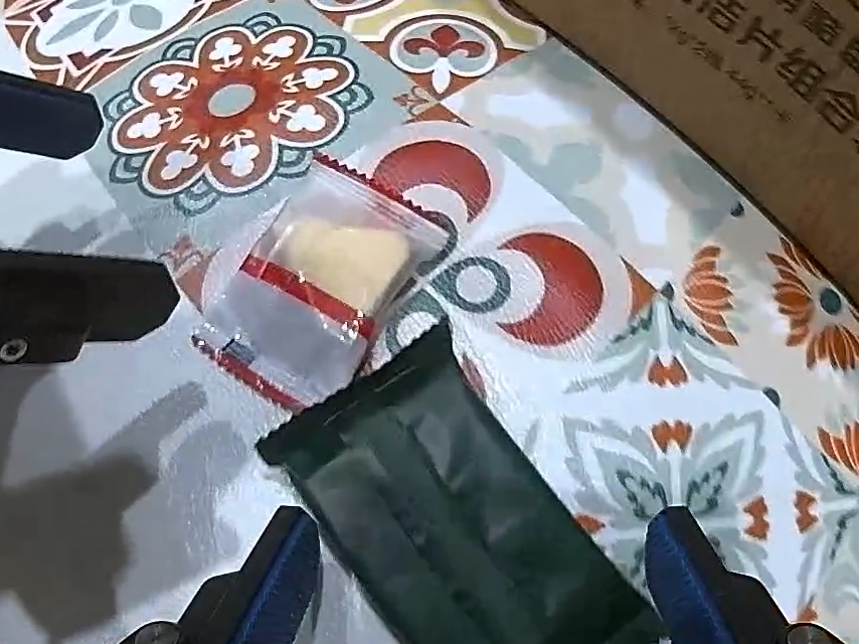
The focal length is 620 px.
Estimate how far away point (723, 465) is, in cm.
15.8
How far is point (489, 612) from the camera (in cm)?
12.6
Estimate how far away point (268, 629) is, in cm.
9.0
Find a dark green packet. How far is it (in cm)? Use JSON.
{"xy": [453, 533], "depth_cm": 13.1}
